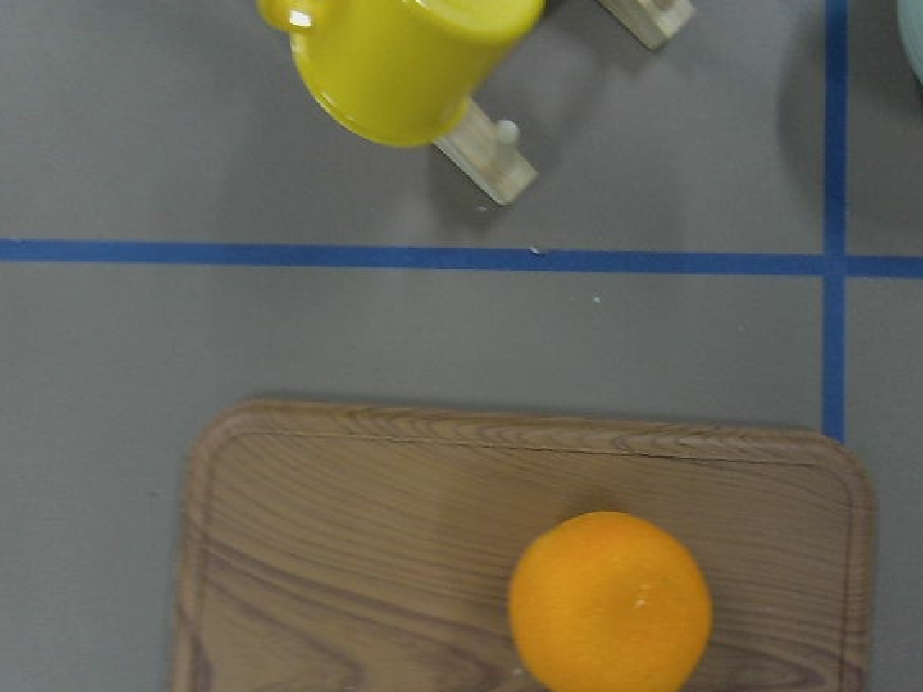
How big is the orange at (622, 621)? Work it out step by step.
Real size: about 7.4 cm
Edge pixels: (526, 549), (691, 673)
Apparent size = sqrt((691 - 526)^2 + (673 - 549)^2) = 206 px
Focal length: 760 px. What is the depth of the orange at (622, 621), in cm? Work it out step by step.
Distance from the camera = focal length * real size / apparent size = 760 * 7.4 / 206 = 27.3 cm
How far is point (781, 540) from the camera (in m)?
0.330
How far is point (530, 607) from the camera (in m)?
0.284
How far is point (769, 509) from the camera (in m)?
0.331
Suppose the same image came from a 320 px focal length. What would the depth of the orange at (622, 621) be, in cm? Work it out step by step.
Distance from the camera = focal length * real size / apparent size = 320 * 7.4 / 206 = 11.5 cm
